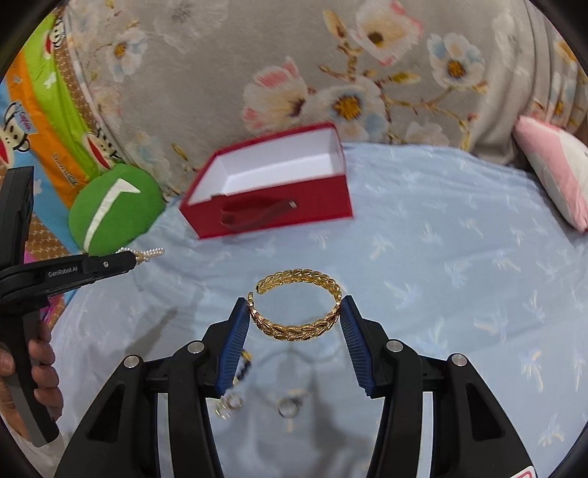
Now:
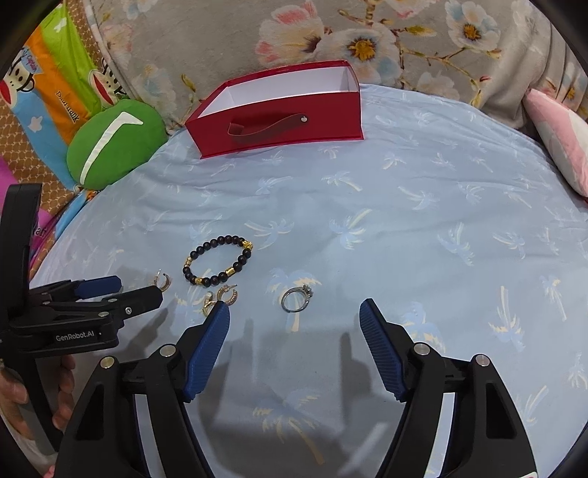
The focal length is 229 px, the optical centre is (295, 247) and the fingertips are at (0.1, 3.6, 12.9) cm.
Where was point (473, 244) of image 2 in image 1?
[453, 340]
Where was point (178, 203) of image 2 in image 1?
[180, 297]
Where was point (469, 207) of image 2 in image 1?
[455, 294]
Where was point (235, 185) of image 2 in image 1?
[231, 282]
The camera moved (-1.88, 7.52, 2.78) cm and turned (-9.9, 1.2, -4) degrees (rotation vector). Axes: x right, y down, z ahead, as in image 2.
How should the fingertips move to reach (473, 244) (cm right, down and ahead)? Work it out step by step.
Match in image 1: (453, 340)
Lens distortion: too large to triangulate
Estimated depth ≈ 16.9 cm
Right of the camera ≈ 17.0 cm
Down from the camera ≈ -0.3 cm
From the fingertips = (right, down, depth) - fingertips = (17.0, -0.3, 16.9) - (0.1, 3.6, 12.9) = (16.9, -3.9, 4.0) cm
Between the fingers? no
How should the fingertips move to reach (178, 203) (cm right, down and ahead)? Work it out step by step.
Match in image 1: (180, 297)
Lens distortion: too large to triangulate
Estimated depth ≈ 30.1 cm
Right of the camera ≈ -17.2 cm
Down from the camera ≈ -6.5 cm
From the fingertips = (right, down, depth) - fingertips = (-17.2, -6.5, 30.1) - (0.1, 3.6, 12.9) = (-17.3, -10.1, 17.2) cm
Between the fingers? no
